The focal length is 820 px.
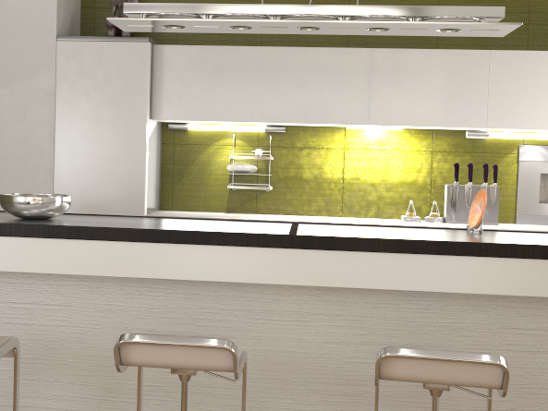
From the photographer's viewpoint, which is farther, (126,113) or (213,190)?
(213,190)

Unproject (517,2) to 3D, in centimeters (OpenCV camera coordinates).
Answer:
(143, -119, 488)

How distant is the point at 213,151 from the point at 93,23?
110 centimetres

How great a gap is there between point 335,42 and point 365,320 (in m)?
2.11

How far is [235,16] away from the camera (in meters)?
3.49

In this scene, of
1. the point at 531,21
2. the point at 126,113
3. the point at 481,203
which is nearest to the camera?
the point at 481,203

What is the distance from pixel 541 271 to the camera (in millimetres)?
3164

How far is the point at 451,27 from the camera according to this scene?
338 centimetres

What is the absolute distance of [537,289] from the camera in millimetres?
3168

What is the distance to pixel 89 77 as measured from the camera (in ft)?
14.9

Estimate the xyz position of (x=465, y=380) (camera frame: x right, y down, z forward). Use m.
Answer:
(0.59, 0.54, 2.61)

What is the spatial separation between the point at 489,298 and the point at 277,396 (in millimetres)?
953

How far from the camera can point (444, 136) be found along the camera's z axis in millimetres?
4946

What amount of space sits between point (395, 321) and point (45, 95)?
240 cm

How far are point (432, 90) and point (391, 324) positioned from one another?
5.57ft

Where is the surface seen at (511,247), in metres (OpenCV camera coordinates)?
(0.89, 0.16, 3.16)

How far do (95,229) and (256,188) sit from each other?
1790mm

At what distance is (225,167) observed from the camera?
16.5 ft

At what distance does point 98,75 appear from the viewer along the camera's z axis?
14.9ft

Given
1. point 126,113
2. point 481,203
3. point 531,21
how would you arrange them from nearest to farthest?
point 481,203 < point 126,113 < point 531,21

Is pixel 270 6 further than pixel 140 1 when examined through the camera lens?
No

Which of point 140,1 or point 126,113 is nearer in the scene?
point 126,113

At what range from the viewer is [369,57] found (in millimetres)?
4611
